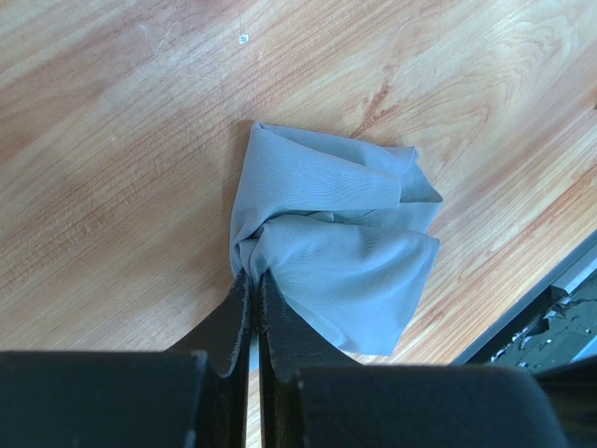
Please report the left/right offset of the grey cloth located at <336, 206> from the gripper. In the left-right direction, the grey cloth located at <336, 206> is displaced from the claw by 2.9 cm to the right.
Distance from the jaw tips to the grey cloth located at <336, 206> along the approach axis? Along the gripper's pointing direction, the grey cloth located at <336, 206> lies ahead of the fingertips by 1.8 cm.
